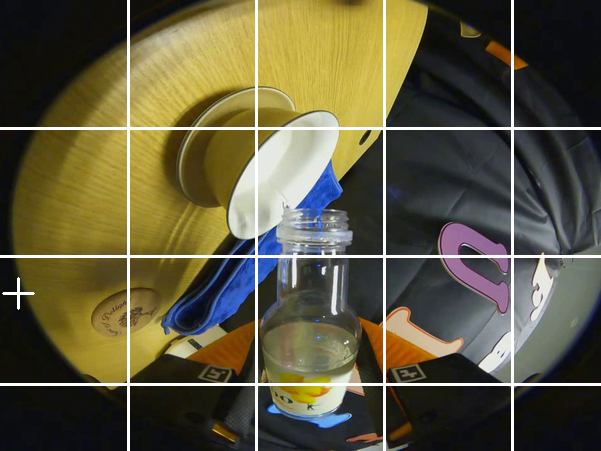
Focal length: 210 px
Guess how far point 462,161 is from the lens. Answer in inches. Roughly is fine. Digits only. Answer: 16
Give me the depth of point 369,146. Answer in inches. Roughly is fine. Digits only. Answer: 21
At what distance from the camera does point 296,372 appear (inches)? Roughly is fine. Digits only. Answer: 3
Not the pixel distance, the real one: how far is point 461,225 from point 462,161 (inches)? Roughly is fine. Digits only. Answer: 9
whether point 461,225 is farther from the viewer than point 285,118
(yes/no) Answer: yes
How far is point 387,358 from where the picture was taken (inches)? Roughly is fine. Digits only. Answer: 3
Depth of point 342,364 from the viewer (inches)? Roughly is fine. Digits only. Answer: 3
